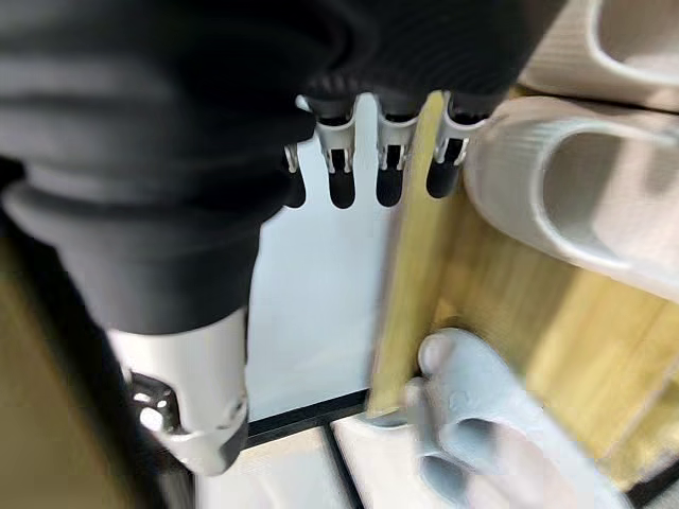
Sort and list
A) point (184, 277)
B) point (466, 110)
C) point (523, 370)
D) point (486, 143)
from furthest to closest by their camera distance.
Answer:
point (523, 370) > point (486, 143) > point (466, 110) > point (184, 277)

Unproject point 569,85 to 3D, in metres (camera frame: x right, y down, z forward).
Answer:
(0.168, -0.129, 0.228)

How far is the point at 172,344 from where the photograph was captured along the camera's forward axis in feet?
0.23

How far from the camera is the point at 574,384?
0.31 metres

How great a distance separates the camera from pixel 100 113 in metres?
0.04

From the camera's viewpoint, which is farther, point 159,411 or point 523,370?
point 523,370

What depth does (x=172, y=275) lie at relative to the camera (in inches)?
2.42

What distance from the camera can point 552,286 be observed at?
31.5 centimetres

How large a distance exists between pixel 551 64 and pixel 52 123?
28.3 centimetres

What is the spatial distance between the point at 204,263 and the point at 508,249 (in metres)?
0.36

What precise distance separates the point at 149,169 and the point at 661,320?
1.116ft

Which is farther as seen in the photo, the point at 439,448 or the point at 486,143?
the point at 439,448

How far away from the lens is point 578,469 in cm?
29.1

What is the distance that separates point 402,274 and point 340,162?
0.29 metres

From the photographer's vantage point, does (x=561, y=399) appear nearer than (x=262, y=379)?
Yes

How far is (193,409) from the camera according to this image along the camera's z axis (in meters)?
0.08

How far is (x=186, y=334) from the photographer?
6.9 centimetres

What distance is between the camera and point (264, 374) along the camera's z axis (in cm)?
47.5

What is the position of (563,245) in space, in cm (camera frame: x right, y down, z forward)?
(17.4, -2.0, 24.3)

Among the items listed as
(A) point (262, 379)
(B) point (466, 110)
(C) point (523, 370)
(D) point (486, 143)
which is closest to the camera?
(B) point (466, 110)

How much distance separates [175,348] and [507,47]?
87 mm

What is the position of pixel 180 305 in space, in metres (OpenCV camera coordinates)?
(-0.028, 0.007, 0.065)

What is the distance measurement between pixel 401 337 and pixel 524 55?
432 millimetres
